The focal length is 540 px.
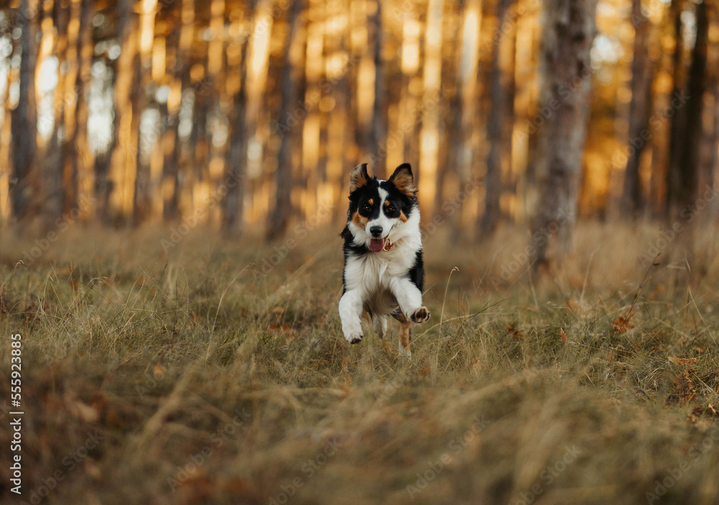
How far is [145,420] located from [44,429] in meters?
0.42

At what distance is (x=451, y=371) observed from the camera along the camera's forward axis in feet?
11.2

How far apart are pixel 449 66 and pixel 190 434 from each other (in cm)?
2223

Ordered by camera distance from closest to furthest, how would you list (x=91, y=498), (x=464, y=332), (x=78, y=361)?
(x=91, y=498) → (x=78, y=361) → (x=464, y=332)

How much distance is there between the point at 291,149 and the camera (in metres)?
13.0

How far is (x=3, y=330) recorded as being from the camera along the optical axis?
3.61m

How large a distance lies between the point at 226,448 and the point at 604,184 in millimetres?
32215

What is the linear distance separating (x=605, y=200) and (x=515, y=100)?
11820 millimetres

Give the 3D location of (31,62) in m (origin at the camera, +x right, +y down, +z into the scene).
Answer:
(-6.14, -3.56, 10.15)

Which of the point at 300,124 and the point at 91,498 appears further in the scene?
the point at 300,124

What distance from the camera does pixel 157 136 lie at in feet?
72.7

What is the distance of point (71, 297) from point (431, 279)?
17.5ft

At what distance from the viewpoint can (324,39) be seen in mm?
21734

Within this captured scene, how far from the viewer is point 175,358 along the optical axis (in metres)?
3.34

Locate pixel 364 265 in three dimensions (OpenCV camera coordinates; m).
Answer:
(0.04, 0.10, 4.31)

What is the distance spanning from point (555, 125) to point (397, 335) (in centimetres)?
408

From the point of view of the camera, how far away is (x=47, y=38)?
1480cm

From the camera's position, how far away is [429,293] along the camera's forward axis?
6.11 metres

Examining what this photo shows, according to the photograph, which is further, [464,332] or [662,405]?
[464,332]

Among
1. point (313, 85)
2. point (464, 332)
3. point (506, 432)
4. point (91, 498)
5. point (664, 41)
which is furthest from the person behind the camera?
point (313, 85)

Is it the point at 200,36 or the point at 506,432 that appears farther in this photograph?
the point at 200,36

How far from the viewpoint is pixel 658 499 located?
219 centimetres

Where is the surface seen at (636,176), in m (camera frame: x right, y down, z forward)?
(7.95, -2.19, 15.53)
